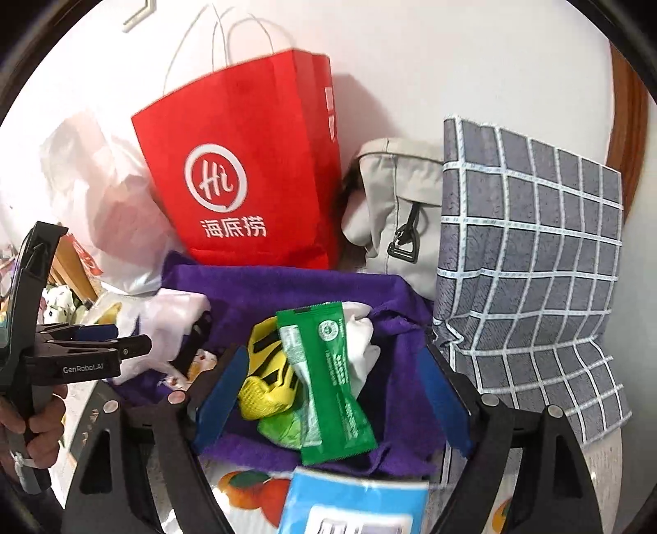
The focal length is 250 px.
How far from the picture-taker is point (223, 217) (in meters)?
0.276

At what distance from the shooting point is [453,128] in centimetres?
15.5

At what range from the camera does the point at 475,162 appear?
0.515 feet

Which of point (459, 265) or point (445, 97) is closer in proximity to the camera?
point (459, 265)

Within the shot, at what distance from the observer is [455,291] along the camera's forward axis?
189mm

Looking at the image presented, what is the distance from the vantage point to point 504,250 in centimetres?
17.2

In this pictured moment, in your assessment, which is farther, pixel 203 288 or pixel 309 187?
pixel 203 288

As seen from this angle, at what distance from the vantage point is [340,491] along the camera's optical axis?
0.114 meters

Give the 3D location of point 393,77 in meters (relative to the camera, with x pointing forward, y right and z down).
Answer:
(0.235, 0.074, -0.254)

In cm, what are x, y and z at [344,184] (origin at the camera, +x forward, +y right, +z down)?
(31.6, 1.3, -12.5)

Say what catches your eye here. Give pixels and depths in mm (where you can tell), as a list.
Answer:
- checked grey cloth (534, 267): 175 mm
- white cloth (361, 345): 188 mm
- blue-white pack (357, 505)
- yellow mesh pouch (267, 370)
- grey backpack (394, 206): 252 mm
- green packet (329, 370): 184 mm

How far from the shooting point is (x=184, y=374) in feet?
0.753

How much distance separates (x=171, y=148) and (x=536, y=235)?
0.385 m

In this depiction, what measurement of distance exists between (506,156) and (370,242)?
185mm

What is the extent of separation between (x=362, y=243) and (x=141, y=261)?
0.330m

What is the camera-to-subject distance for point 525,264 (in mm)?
175

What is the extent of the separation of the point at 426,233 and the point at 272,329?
0.591ft

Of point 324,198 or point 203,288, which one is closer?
point 324,198
